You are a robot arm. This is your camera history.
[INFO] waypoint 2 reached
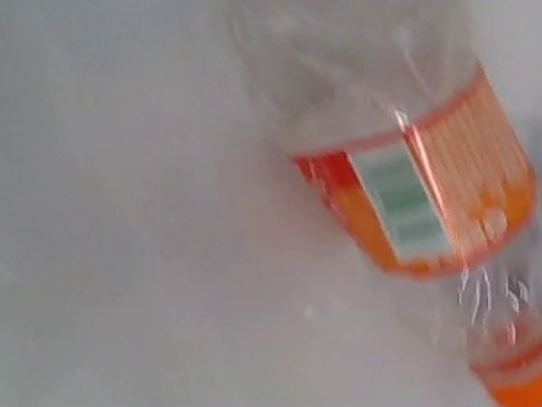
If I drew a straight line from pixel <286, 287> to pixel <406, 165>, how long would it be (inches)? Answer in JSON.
{"result_in": 2.4}
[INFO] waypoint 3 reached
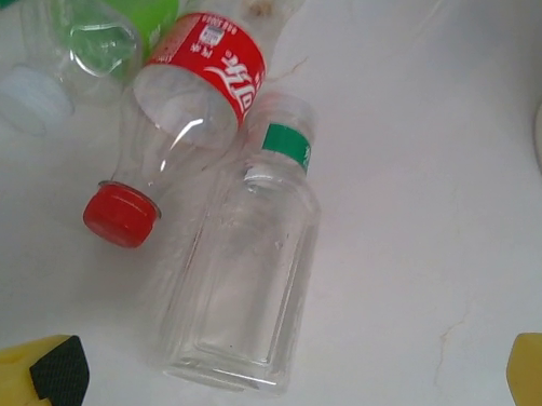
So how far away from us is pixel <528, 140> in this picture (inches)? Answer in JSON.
{"result_in": 14.7}
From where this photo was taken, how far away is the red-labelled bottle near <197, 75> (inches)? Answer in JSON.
{"result_in": 8.3}
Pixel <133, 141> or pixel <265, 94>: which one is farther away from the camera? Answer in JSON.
{"result": "pixel <265, 94>"}
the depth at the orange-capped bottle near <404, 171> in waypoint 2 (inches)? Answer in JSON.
{"result_in": 6.5}
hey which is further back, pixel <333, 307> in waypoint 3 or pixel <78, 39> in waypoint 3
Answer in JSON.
{"result": "pixel <333, 307> in waypoint 3"}
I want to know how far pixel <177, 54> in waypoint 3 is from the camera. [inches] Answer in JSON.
{"result_in": 8.5}
